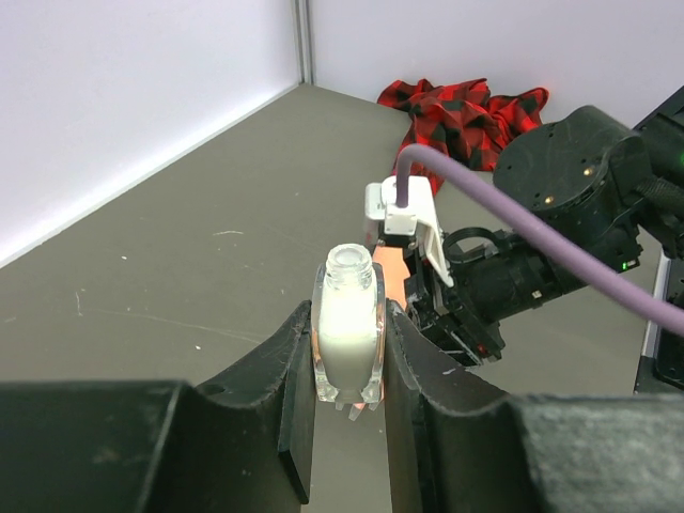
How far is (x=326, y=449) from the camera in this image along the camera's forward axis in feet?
1.230

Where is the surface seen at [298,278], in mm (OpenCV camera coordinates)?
(-60, 26, 516)

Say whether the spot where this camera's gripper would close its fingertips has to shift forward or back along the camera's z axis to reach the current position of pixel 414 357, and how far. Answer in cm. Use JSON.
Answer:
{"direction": "back", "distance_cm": 5.4}

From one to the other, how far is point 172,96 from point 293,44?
12.47 inches

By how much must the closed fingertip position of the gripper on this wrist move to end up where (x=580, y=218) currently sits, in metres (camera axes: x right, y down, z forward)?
(0.119, -0.039, 0.063)

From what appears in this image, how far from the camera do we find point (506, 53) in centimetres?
70.0

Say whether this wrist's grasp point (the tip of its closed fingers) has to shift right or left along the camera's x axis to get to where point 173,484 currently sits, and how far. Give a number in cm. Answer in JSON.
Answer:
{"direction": "left", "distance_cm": 1.7}

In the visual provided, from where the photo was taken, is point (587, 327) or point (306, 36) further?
point (306, 36)

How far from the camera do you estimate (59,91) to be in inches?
21.26

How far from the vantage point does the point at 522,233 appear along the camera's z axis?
0.133 meters

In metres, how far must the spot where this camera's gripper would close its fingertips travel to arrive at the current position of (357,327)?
0.039

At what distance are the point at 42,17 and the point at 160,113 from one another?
197 millimetres

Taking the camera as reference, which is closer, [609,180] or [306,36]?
[609,180]

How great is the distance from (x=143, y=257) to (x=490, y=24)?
25.57 inches

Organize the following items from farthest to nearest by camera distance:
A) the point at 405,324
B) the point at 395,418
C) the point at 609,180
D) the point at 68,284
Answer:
the point at 68,284 > the point at 609,180 > the point at 405,324 > the point at 395,418

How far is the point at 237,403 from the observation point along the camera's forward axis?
0.063 meters

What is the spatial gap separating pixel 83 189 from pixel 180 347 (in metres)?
0.333

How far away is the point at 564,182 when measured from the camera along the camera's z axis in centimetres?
20.8

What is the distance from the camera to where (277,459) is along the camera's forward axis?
0.226 ft

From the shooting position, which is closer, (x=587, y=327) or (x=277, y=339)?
(x=277, y=339)

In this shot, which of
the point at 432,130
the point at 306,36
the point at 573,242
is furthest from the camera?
the point at 306,36

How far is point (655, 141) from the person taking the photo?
0.243m

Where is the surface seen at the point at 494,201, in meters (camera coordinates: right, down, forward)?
(0.048, -0.018, 0.135)

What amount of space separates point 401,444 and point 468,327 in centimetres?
22.4

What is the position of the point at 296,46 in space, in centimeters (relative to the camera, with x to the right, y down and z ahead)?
(-10.8, -44.8, 88.2)

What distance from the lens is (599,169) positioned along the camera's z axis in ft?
0.653

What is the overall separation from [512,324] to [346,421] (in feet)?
0.705
